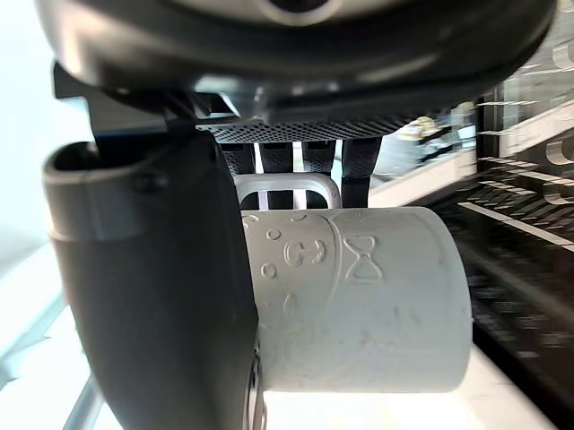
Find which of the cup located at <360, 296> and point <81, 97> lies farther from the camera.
the cup located at <360, 296>
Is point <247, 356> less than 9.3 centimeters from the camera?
yes
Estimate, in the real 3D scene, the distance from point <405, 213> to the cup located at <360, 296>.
roughly 3.6 centimeters
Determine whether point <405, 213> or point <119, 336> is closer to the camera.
point <119, 336>
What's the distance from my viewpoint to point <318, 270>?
roughly 8.2 centimeters
